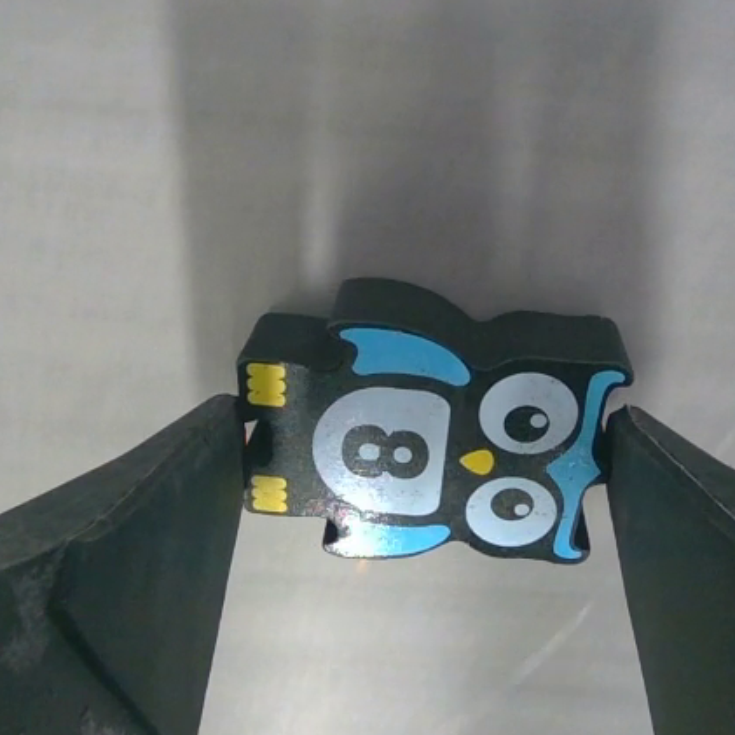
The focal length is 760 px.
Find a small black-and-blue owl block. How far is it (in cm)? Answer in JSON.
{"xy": [426, 409], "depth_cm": 13.1}
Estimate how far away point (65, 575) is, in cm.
7.4
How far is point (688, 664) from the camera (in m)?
0.10
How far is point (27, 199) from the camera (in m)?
0.14
